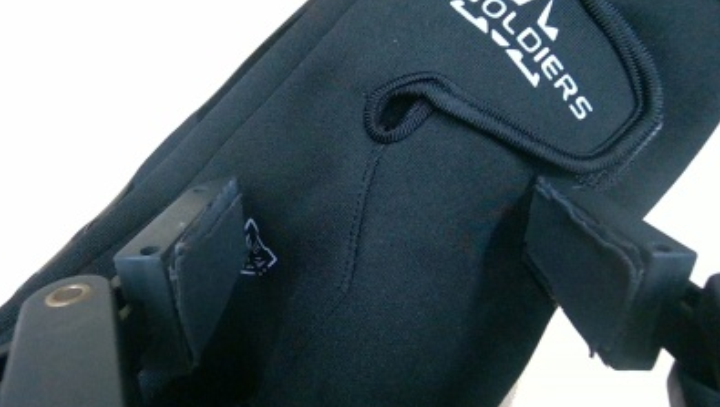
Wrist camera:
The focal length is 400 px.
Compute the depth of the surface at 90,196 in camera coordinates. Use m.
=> I'd say 0.117 m.
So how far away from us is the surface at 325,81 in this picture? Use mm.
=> I'd estimate 99 mm.
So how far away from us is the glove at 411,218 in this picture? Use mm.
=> Roughly 98 mm.
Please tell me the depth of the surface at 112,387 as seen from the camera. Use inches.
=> That's 1.9 in.
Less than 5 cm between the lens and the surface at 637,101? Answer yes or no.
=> no
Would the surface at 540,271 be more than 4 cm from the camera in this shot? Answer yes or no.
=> yes
